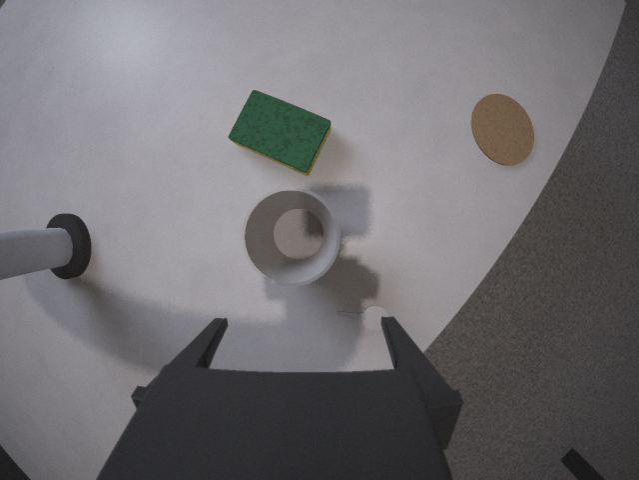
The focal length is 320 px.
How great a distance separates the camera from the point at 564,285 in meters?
1.099

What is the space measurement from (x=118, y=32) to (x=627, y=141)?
77.58 inches

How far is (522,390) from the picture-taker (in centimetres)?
113.0

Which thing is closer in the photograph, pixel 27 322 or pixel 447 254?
pixel 447 254

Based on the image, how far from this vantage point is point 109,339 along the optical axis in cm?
36.7

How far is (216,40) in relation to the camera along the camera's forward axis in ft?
1.114

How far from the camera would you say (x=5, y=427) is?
1.306ft

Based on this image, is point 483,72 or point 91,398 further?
point 91,398

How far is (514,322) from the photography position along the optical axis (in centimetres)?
111.5

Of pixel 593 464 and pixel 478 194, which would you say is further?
pixel 593 464

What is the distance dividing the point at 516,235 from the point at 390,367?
1.021 m

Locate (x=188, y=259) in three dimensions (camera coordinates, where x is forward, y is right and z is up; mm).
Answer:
(355, -152, -23)

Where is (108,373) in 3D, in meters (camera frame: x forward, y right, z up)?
(0.370, -0.303, -0.191)

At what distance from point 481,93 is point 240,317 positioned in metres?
0.393

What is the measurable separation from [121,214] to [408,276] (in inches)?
14.02

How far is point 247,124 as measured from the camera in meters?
0.316

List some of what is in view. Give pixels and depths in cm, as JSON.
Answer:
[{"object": "sponge", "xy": [281, 132], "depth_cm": 31.5}, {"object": "coaster", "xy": [502, 129], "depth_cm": 33.0}, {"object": "key", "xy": [367, 316], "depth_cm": 34.8}]

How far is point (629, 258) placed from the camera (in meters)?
1.076
